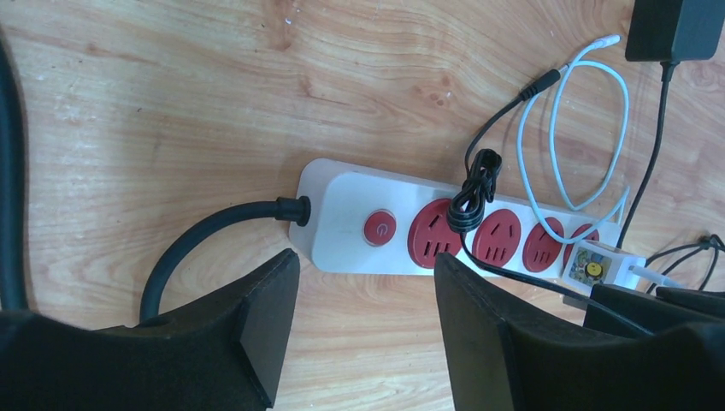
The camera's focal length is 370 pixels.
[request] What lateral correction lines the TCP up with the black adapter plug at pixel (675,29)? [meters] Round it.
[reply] 0.20 meters to the right.
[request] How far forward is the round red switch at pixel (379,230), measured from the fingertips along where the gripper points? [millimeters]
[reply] 17 millimeters.
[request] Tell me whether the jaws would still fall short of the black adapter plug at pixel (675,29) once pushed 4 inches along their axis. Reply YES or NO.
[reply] YES.
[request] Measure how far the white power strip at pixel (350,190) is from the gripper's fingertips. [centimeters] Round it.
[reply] 3 centimeters.
